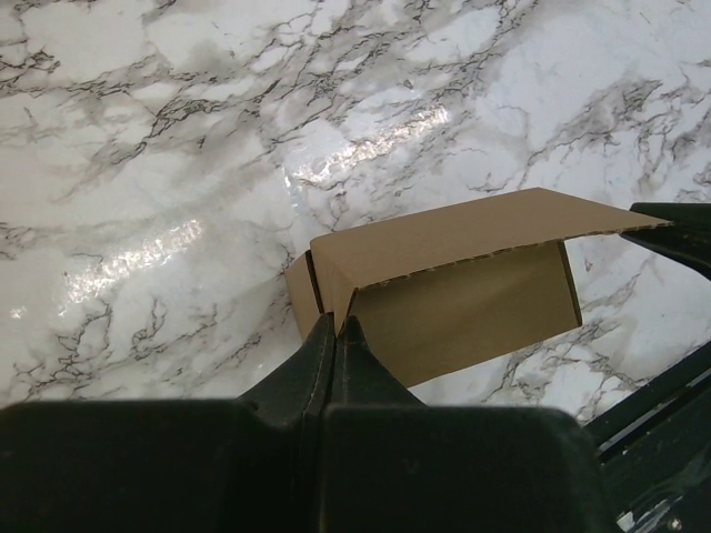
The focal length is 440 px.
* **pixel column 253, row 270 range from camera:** 10.1 in
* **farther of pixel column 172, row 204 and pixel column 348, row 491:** pixel column 172, row 204
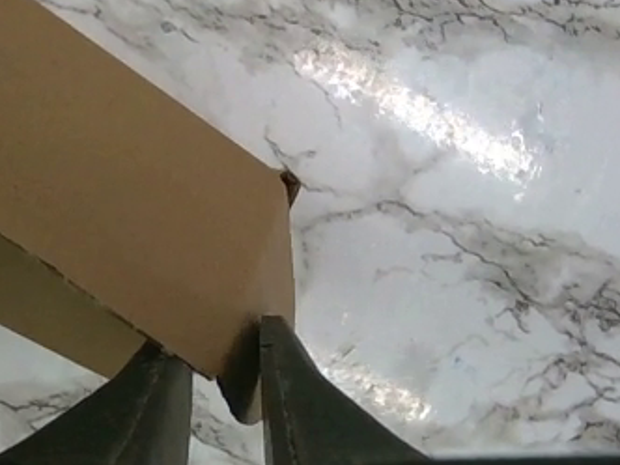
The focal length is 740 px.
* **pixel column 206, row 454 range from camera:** 11.2 in
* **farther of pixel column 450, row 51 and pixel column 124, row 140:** pixel column 450, row 51
